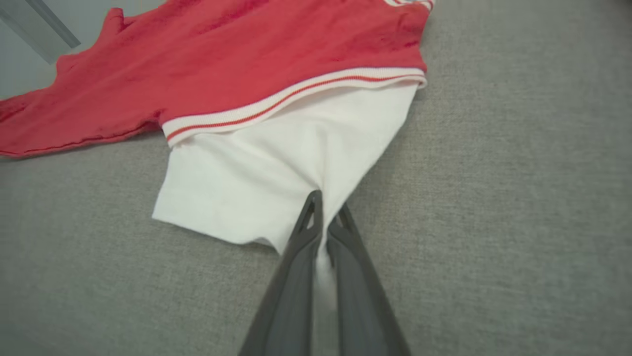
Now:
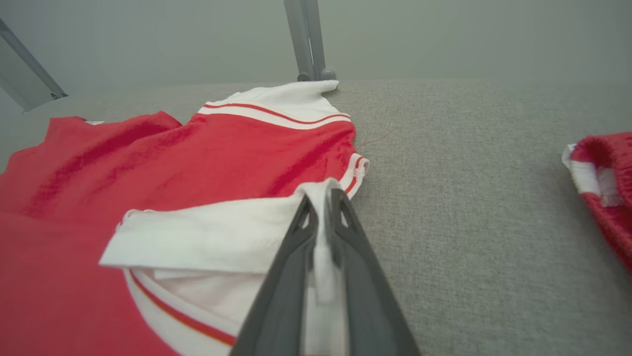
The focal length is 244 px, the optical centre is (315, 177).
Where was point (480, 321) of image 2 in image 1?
[542, 39]
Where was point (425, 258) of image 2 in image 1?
[492, 20]
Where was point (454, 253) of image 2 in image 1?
[514, 15]
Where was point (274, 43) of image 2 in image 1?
out of view
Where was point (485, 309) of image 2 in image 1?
[544, 34]
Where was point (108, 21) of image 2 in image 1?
out of view
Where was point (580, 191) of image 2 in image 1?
out of view
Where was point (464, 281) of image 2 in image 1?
[525, 25]
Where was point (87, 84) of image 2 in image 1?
hidden
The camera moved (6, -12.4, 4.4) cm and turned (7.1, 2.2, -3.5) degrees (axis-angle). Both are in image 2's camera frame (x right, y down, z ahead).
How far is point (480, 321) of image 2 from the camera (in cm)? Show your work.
Same point in image 1: (542, 39)
Lens distortion: too large to triangulate
Estimated depth ≈ 11.1 cm
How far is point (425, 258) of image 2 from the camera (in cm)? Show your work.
Same point in image 1: (492, 20)
Lens distortion: small
With the camera's turn undone = (492, 20) rotated by (-7.1, -2.2, 3.5) degrees = (475, 73)
Disparity in y = 73 - 258 = -185 px
Pixels from centre = 73 - 177 = -104 px
Depth = (focal length * move down - pixels from centre * move ahead) / disparity = (244 * (-12.4) - (-104) * 4.4) / (-185) = (-3025.6 - (-457.6)) / (-185) = -2568 / (-185) = 13.9 cm
